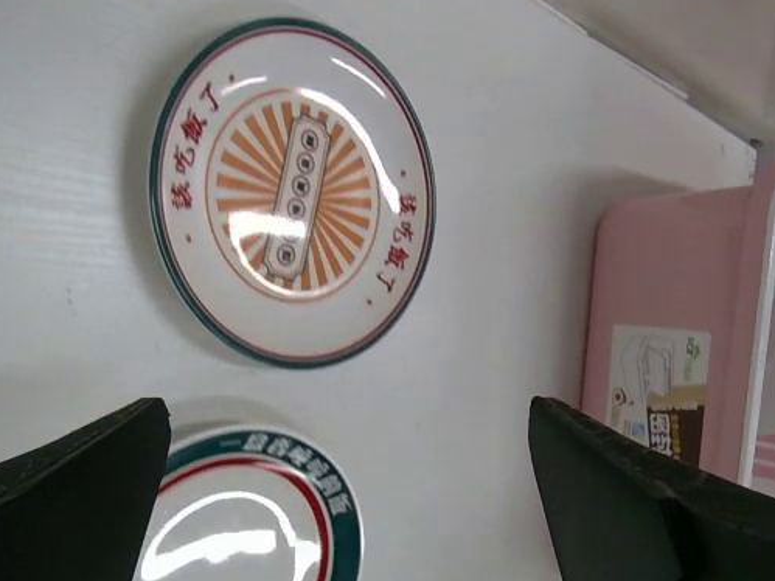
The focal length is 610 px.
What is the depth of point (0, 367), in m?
0.25
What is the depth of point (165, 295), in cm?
29.2
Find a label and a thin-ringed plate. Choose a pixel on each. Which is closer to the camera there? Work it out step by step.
Label: pixel (659, 381), depth ~ 47.9 cm
Thin-ringed plate: pixel (292, 196), depth ~ 32.8 cm
Compare the depths: 32.8 < 47.9
Answer: thin-ringed plate
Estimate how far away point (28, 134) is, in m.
0.25
